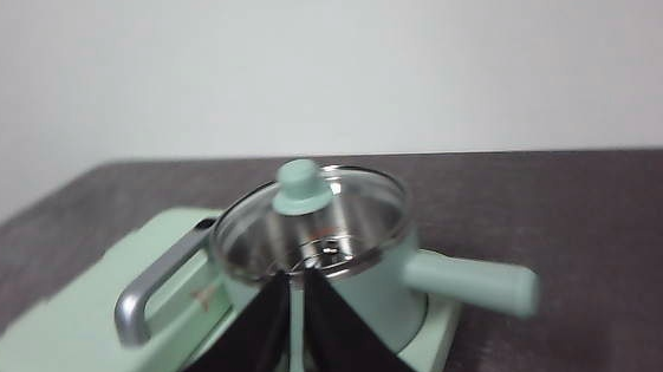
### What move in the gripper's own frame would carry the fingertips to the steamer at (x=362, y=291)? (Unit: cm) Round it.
You'd move 4 centimeters to the right, 14 centimeters down and 19 centimeters forward.

